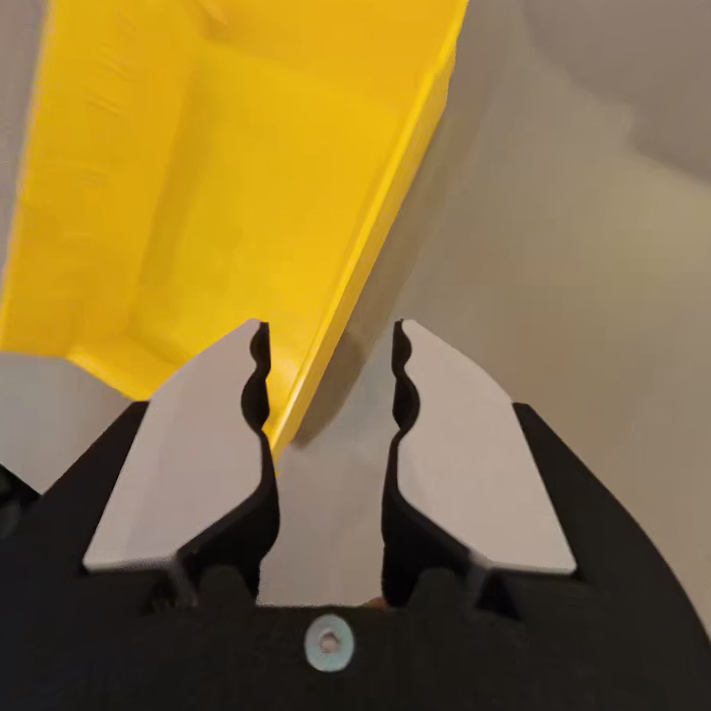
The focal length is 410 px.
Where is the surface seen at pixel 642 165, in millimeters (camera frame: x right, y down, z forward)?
(165, -111, 250)

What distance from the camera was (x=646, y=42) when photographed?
0.239 metres

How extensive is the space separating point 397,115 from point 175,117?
0.169 metres

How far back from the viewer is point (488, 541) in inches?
2.60

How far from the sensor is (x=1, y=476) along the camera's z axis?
1391 millimetres

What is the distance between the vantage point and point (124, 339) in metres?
0.358

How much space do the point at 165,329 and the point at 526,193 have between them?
0.298 m

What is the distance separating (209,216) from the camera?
0.323 m

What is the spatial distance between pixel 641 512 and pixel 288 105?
1.204ft

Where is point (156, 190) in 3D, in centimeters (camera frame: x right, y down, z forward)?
(-16.1, -13.3, 32.2)

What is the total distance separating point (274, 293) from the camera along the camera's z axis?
0.320 metres

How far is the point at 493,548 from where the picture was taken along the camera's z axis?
0.065 m

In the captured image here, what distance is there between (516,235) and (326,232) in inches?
5.08

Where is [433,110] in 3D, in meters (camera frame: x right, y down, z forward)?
(0.040, -0.131, 0.223)

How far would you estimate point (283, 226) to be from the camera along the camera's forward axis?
0.309 meters

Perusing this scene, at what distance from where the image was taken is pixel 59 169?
252mm
